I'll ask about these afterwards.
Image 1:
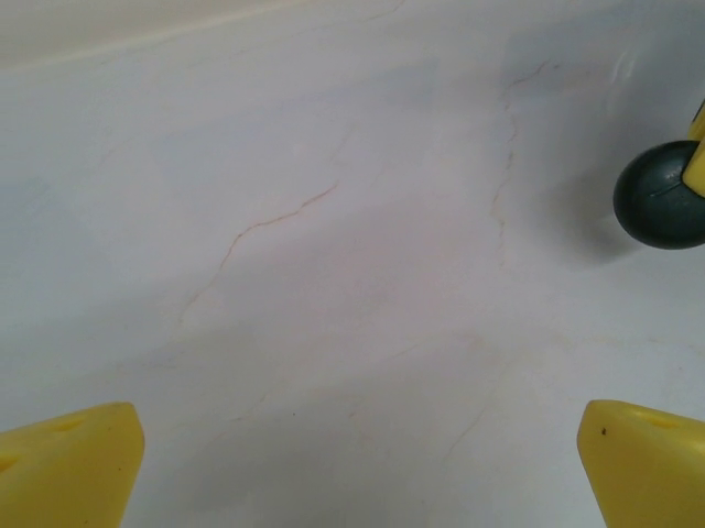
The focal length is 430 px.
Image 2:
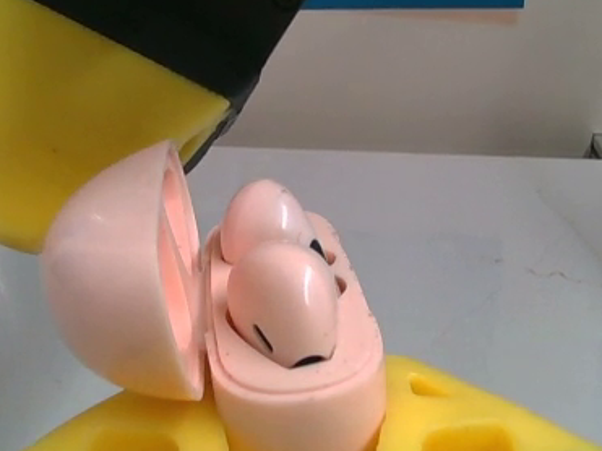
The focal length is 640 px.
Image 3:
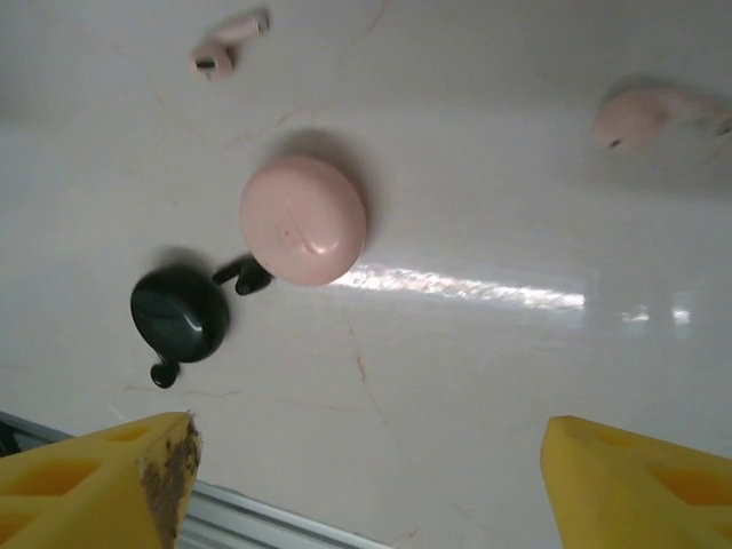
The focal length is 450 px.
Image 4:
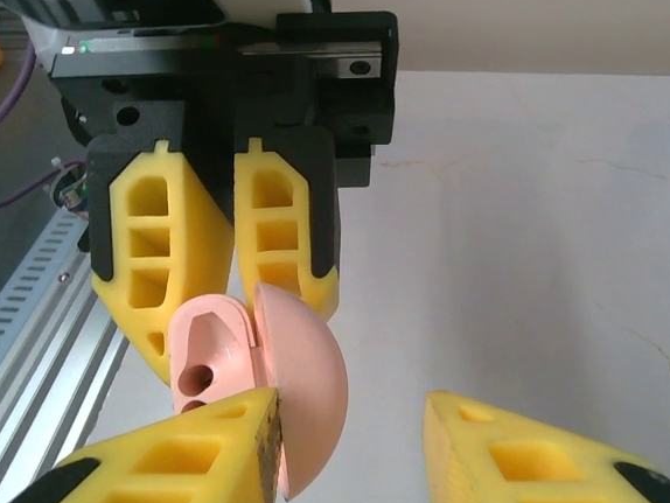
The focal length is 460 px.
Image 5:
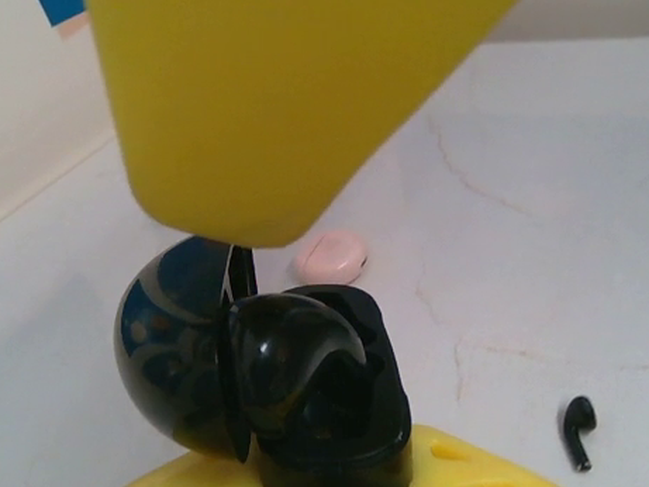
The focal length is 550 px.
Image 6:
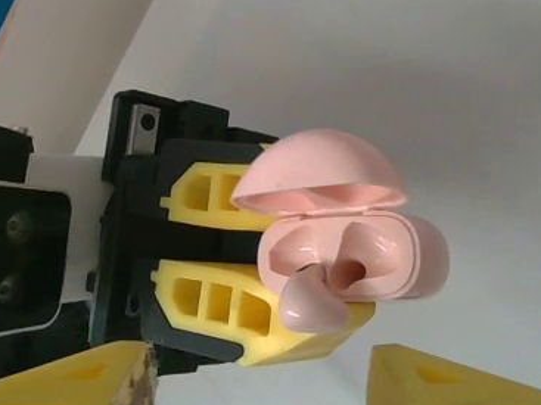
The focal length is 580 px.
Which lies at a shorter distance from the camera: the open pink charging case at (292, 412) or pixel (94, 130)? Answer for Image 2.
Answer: the open pink charging case at (292, 412)
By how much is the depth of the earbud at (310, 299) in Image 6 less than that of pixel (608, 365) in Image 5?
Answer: 137 millimetres
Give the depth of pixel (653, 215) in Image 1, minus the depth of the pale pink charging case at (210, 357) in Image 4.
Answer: 80 millimetres
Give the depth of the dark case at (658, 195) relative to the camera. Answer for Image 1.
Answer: 191 millimetres
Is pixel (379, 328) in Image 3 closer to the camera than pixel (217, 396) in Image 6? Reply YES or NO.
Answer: YES
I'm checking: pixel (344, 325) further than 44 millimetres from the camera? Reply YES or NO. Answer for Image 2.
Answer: YES
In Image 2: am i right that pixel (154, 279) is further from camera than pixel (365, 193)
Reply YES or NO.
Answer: NO
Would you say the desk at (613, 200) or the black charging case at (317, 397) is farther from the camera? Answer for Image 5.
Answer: the desk
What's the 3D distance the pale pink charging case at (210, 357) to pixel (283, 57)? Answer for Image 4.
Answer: 80 millimetres
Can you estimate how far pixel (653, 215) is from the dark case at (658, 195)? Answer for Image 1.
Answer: 9 millimetres
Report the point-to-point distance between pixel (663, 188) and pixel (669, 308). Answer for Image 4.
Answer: 150 millimetres
